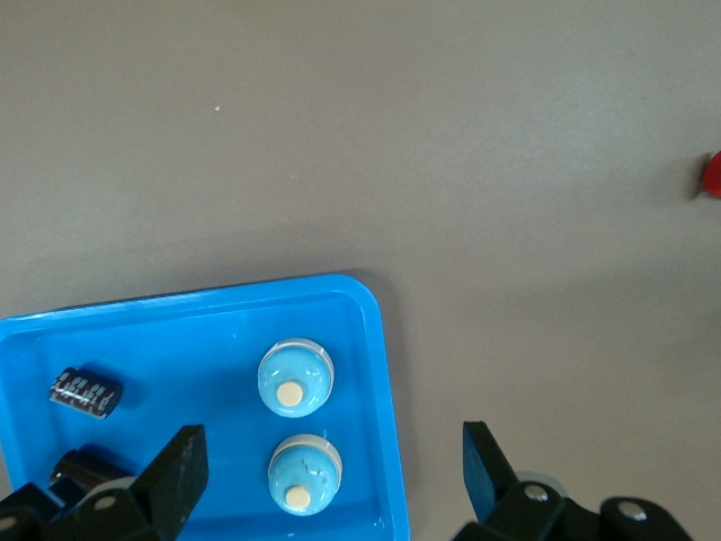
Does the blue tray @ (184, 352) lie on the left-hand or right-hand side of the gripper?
left
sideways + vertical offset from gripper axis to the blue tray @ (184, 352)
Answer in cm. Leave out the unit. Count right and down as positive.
-14, 3
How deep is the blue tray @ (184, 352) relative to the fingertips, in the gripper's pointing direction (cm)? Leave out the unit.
21
